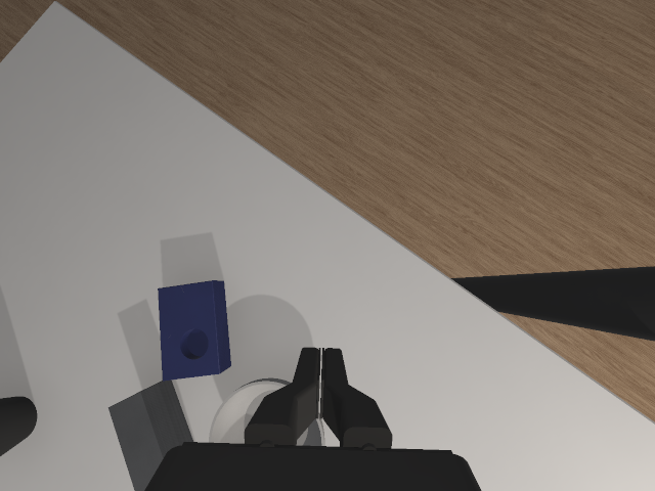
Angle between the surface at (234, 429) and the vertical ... 42°
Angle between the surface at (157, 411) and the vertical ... 0°
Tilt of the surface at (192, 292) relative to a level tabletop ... 0°
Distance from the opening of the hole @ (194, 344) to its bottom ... 1.2 centimeters
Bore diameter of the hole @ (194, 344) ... 2.8 centimeters
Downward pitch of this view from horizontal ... 81°
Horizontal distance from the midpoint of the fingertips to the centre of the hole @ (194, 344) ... 13.0 centimeters
